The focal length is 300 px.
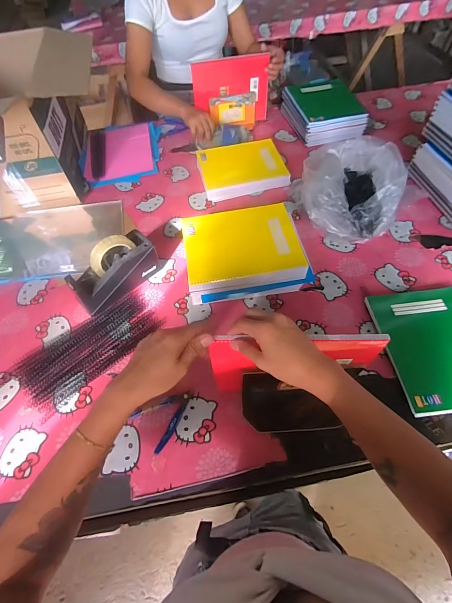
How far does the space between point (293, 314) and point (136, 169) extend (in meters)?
0.741

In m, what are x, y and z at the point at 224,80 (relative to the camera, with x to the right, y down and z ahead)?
(-0.004, -0.742, 1.023)

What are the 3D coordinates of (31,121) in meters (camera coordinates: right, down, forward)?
(-0.461, -0.426, 0.722)

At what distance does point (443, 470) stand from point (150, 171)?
1046 millimetres

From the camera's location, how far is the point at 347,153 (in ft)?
2.767

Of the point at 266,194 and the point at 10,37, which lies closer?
the point at 266,194

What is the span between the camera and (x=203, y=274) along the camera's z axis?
634 millimetres

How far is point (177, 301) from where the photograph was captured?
2.360 ft

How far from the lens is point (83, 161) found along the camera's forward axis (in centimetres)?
102.5

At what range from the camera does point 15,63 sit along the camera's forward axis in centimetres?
104.6

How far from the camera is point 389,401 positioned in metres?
0.581

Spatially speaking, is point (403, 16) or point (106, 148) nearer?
point (106, 148)

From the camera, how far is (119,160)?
3.455 ft

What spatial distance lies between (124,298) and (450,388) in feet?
2.300

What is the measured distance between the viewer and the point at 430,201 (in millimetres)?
847

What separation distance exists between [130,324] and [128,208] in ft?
1.337

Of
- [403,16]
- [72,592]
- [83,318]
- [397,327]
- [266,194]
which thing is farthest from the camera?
[403,16]

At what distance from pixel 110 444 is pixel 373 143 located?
35.45 inches

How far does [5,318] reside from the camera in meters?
0.722

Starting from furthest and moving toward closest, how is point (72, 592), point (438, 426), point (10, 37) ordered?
point (72, 592)
point (10, 37)
point (438, 426)

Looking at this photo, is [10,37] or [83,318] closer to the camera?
[83,318]

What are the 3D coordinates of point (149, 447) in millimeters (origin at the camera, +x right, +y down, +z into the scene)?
(-138, 265, 552)

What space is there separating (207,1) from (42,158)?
83.5 cm
